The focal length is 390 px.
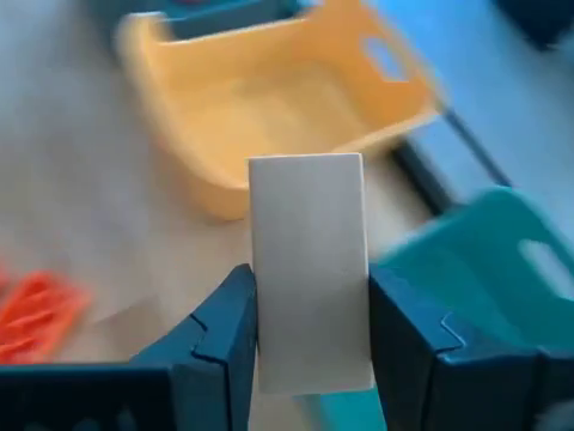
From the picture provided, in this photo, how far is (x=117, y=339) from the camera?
0.23 m

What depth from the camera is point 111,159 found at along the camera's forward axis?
0.928ft

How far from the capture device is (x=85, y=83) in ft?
1.00

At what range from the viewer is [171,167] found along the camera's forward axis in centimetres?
29.6

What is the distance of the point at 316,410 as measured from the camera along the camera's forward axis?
25.0cm

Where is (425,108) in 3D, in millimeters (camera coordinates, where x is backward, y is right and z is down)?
(-299, 105, -82)

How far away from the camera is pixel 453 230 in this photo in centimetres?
30.9

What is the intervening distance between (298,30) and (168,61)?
12.1 cm

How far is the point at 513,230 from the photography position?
0.941ft

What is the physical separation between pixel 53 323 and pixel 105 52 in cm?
23.4

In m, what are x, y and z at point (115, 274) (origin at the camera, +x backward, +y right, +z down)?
(-0.247, -0.112, 0.039)

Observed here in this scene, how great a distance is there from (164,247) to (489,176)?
5.388ft

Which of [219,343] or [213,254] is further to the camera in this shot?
[213,254]

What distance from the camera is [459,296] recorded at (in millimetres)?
315

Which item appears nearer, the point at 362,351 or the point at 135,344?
the point at 362,351

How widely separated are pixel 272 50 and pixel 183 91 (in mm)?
86

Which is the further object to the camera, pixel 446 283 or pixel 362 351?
pixel 446 283

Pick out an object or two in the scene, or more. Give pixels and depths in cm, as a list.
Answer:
- tan wood block [307,256]: 9.9 cm
